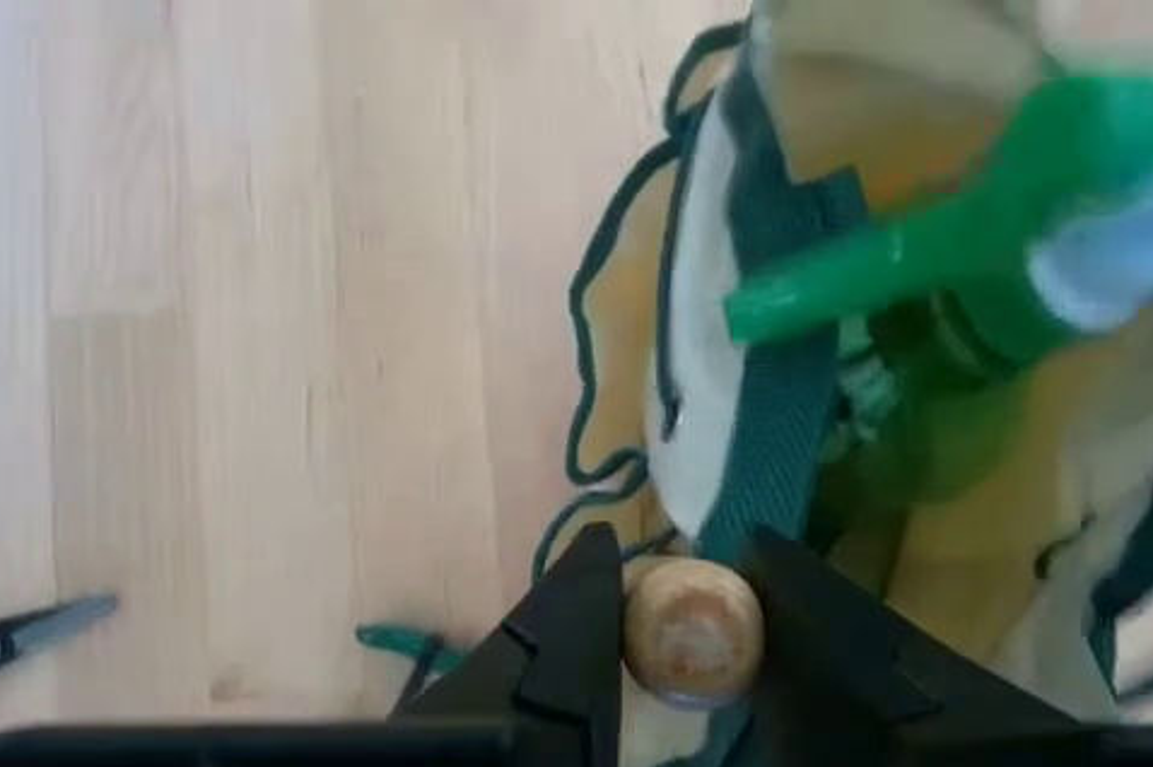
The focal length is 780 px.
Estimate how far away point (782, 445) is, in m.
0.129
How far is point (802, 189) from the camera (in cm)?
13.5
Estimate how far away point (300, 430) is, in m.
0.255
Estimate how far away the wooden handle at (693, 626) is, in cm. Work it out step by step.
Physical size: about 1.6 cm
Edges: (693, 560), (693, 707)
Apparent size = 707 - 560 = 147 px
Distance = focal length * physical size / apparent size = 780 * 1.6 / 147 = 8.5 cm
